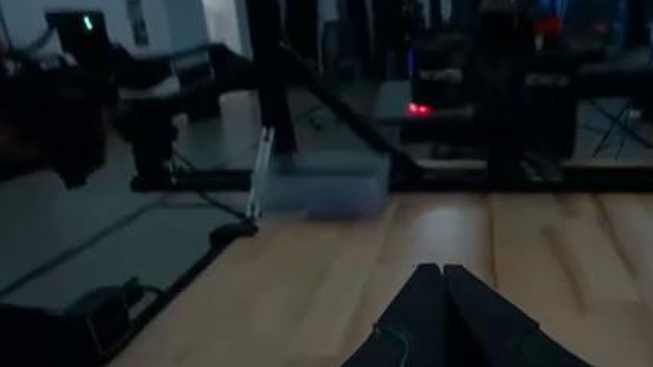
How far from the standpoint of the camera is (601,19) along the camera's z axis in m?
1.030

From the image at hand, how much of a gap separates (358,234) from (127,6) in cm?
538.2

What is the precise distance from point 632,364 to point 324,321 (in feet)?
0.868

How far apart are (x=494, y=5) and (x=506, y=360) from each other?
0.581 m

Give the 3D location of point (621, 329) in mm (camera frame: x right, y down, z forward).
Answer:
(257, 127, 397)

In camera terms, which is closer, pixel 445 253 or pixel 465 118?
pixel 445 253

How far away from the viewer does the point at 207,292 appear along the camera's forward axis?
547mm

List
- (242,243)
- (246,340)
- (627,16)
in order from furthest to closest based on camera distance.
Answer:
(627,16)
(242,243)
(246,340)

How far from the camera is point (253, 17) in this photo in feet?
2.502

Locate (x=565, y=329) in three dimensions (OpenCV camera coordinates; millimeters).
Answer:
(209, 128, 408)

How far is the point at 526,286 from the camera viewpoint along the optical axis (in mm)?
479

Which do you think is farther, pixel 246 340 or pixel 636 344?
pixel 246 340

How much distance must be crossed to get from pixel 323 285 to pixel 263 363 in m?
0.129

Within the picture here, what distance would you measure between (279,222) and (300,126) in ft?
0.660

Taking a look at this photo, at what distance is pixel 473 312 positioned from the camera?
0.079m

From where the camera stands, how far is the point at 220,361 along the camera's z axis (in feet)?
1.412

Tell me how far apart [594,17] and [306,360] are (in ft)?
3.426

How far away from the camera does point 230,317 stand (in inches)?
19.48

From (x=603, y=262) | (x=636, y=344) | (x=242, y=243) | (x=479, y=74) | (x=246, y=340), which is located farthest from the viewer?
(x=242, y=243)

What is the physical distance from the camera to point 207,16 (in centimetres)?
565.2

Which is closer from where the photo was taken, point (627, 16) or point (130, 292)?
point (130, 292)

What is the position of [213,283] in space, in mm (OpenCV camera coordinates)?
(-122, 111, 565)

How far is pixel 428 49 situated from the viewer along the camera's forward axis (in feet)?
1.945
